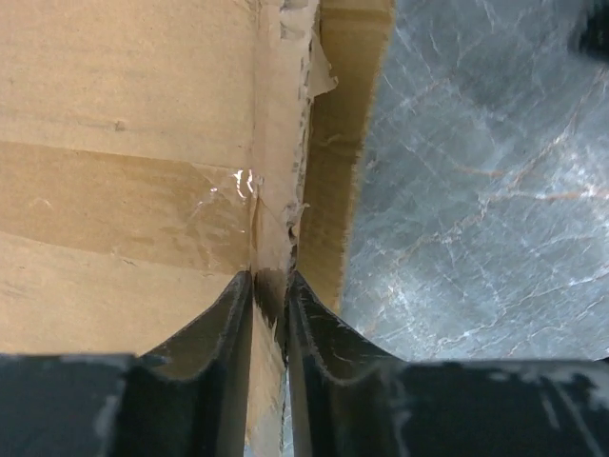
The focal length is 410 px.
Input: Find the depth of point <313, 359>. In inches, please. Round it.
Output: About 3 in
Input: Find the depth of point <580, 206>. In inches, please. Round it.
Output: About 8 in
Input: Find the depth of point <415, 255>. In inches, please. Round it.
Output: About 9 in
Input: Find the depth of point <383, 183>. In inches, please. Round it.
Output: About 9 in
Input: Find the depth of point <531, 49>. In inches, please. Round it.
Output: About 7 in
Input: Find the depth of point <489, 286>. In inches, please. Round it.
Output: About 9 in
